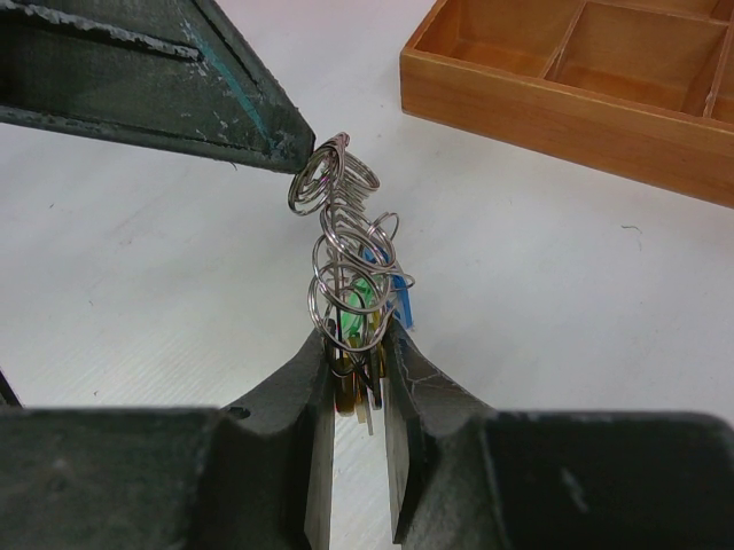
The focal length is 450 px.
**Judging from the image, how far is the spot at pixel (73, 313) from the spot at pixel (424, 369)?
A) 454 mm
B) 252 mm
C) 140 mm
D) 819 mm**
B

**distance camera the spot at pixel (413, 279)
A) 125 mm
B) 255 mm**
B

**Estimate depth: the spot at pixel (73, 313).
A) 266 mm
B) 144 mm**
A

